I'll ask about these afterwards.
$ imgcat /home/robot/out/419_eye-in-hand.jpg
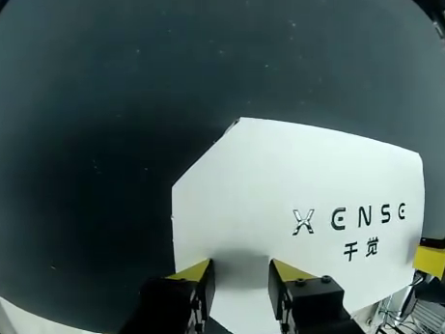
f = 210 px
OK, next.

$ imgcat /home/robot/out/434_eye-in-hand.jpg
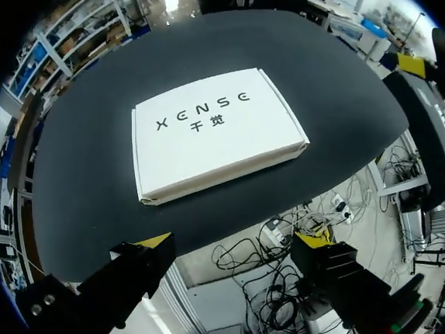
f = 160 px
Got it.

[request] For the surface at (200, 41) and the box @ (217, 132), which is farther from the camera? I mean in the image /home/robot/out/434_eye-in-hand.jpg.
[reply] Between the surface at (200, 41) and the box @ (217, 132), the more distant from the lens is the surface at (200, 41).
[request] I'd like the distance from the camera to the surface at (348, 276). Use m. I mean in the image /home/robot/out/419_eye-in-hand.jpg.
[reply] The camera depth at the surface at (348, 276) is 0.115 meters.
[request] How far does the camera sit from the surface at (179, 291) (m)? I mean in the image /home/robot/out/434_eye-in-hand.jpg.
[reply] Looking through the camera, the surface at (179, 291) is about 0.743 meters away.
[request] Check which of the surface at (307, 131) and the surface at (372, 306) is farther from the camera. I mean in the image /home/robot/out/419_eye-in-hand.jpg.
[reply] When the surface at (307, 131) and the surface at (372, 306) are compared by camera distance, the farther is the surface at (372, 306).
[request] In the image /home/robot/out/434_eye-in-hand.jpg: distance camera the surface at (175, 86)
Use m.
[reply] The distance from the camera to the surface at (175, 86) is 0.271 meters.
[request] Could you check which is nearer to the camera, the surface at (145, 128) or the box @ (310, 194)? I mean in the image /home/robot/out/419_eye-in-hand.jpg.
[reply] Between the surface at (145, 128) and the box @ (310, 194), the one that comes first in depth is the box @ (310, 194).
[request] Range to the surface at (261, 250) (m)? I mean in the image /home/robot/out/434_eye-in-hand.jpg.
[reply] The surface at (261, 250) is at a depth of 0.829 meters.
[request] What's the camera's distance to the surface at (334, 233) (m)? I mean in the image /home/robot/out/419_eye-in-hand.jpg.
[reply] The camera depth at the surface at (334, 233) is 0.119 meters.
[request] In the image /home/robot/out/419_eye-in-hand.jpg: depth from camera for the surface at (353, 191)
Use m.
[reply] The depth of the surface at (353, 191) is 0.124 meters.
